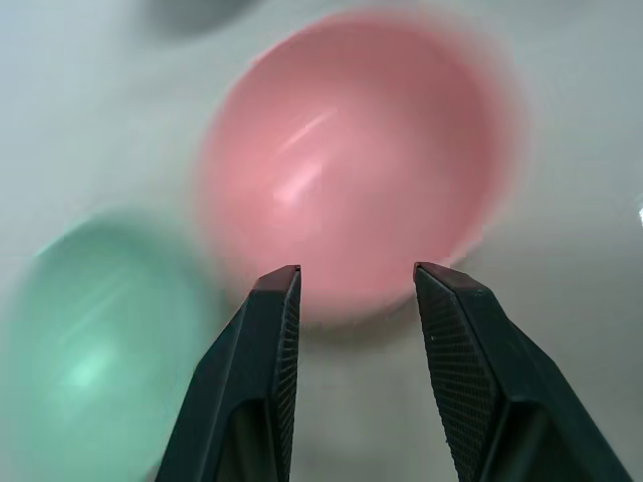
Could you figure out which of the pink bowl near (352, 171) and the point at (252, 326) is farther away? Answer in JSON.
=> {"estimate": "pink bowl near (352, 171)"}
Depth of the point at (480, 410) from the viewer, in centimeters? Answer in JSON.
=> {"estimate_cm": 6.4}
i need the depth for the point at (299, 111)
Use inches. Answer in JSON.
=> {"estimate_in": 8.5}
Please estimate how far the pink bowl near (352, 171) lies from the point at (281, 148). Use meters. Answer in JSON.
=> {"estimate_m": 0.043}
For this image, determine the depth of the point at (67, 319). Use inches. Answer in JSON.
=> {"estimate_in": 9.6}
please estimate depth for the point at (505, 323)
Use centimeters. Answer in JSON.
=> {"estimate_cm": 6.8}
